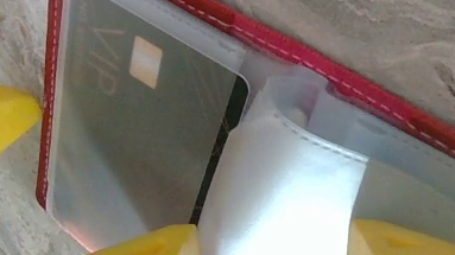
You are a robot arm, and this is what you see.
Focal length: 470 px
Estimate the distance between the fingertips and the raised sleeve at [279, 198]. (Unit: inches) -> 0.4 in
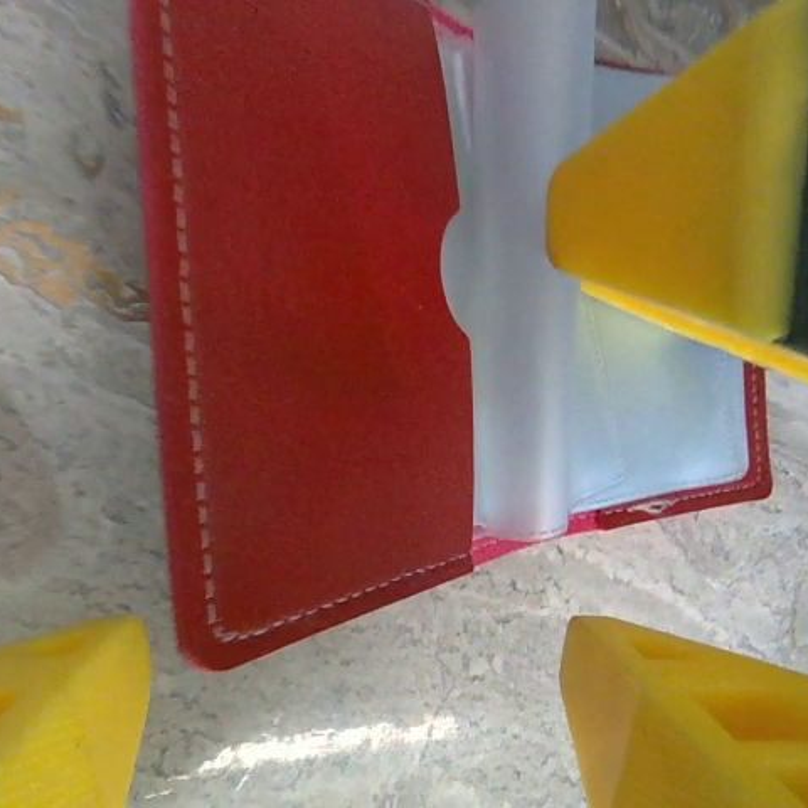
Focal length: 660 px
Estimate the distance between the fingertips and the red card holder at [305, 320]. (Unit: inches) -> 1.9 in
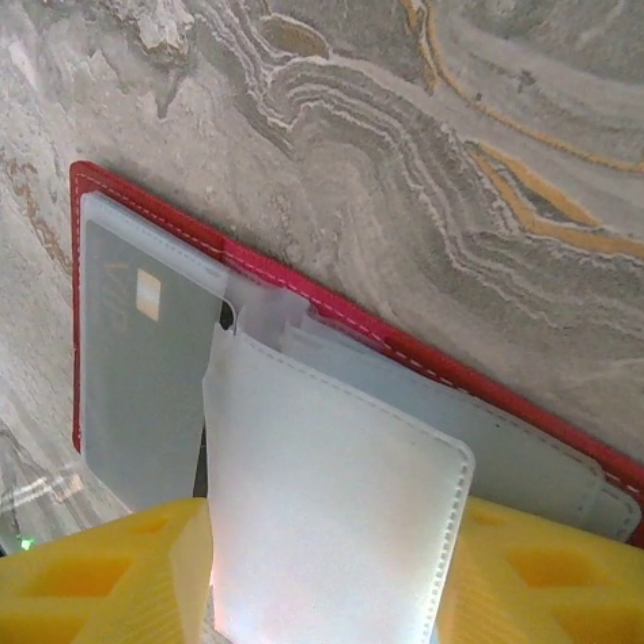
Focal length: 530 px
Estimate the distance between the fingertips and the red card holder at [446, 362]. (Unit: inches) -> 1.4 in
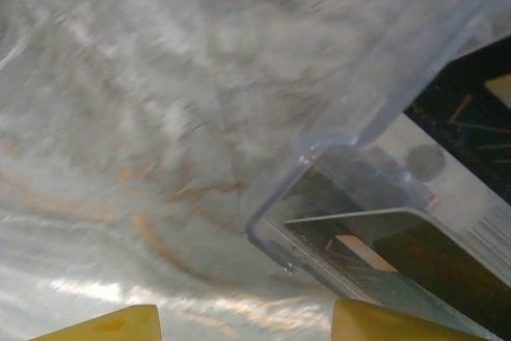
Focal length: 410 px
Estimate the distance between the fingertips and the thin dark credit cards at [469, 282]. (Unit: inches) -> 1.9 in
